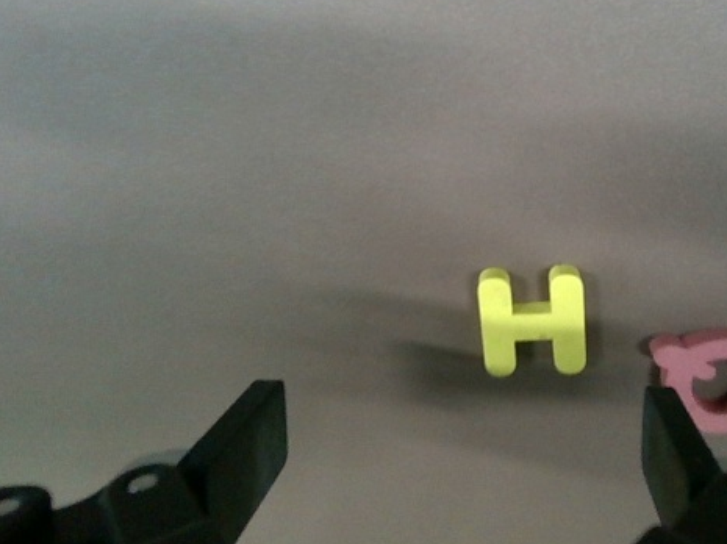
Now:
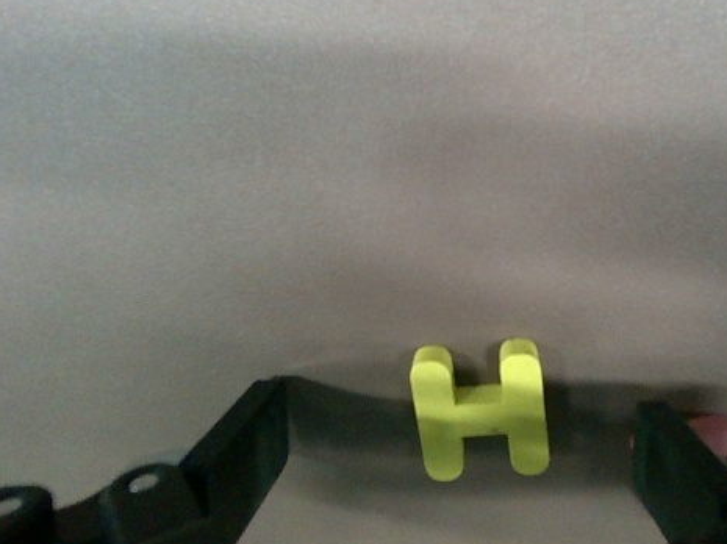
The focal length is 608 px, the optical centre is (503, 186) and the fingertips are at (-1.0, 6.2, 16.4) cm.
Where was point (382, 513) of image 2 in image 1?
[444, 409]
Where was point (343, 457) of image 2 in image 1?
[414, 355]
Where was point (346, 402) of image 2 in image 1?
[421, 309]
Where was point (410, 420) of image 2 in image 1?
[472, 327]
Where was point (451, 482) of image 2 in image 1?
[505, 377]
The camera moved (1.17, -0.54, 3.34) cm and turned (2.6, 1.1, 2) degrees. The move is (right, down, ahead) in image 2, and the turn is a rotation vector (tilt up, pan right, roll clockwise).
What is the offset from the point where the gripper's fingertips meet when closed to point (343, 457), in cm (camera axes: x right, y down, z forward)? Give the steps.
Match in image 1: (414, 355)
Lens distortion: small
Corrected for the turn = (414, 355) rotated by (-2.6, -1.1, -2) degrees = (407, 389)
Disparity in y = 389 - 457 = -68 px
Pixels from centre = 389 - 186 = 203 px
Depth = (focal length · move down - pixels from centre · move ahead) / disparity = (608 · (-0.54) - 203 · 3.34) / (-68) = (-328.32 - 678.02) / (-68) = -1006.34 / (-68) = 14.8 cm
Right of the camera = (x - centre x) · depth / focal length = (343 - 503) · 14.8 / 608 = -3.9 cm
Down from the camera = (y - centre y) · depth / focal length = (457 - 186) · 14.8 / 608 = 6.6 cm
From the fingertips = (right, down, depth) - fingertips = (-3.9, 6.6, 14.8) - (-1.0, 6.2, 16.4) = (-2.9, 0.4, -1.6) cm
Is that point where the fingertips would close? maybe
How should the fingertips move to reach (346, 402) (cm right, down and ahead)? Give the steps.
Match in image 1: (421, 309)
Lens distortion: small
Corrected for the turn = (421, 309) rotated by (-2.6, -1.1, -2) degrees = (413, 341)
Disparity in x = 413 - 346 = 67 px
Pixels from centre = 413 - 503 = -90 px
Depth = (focal length · move right - pixels from centre · move ahead) / disparity = (608 · 1.17 - (-90) · 3.34) / 67 = (711.36 - (-300.6)) / 67 = 1011.96 / 67 = 15.1 cm
Right of the camera = (x - centre x) · depth / focal length = (346 - 503) · 15.1 / 608 = -3.9 cm
Down from the camera = (y - centre y) · depth / focal length = (402 - 186) · 15.1 / 608 = 5.4 cm
From the fingertips = (right, down, depth) - fingertips = (-3.9, 5.4, 15.1) - (-1.0, 6.2, 16.4) = (-2.9, -0.8, -1.3) cm
Is that point where the fingertips would close? maybe
